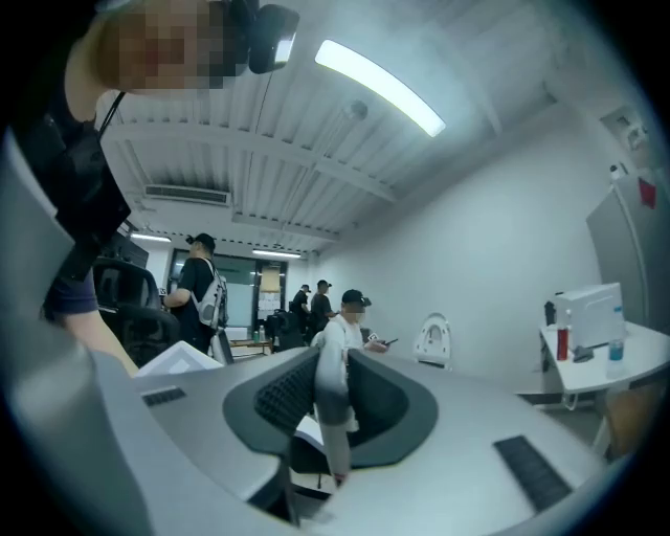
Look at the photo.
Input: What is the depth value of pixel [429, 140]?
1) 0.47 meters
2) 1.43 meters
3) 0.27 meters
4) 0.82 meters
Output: 2
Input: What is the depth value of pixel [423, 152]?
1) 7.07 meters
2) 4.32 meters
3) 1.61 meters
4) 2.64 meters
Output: 3
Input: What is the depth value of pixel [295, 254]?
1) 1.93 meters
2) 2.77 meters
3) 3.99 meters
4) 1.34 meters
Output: 3
